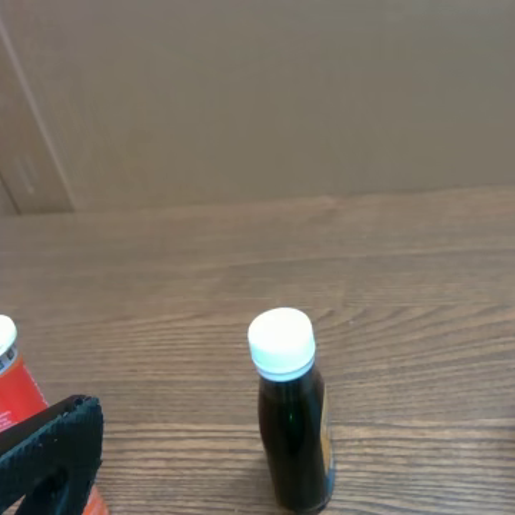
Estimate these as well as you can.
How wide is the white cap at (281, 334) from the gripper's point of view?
About 0.029 meters.
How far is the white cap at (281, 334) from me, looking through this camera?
About 0.209 meters.
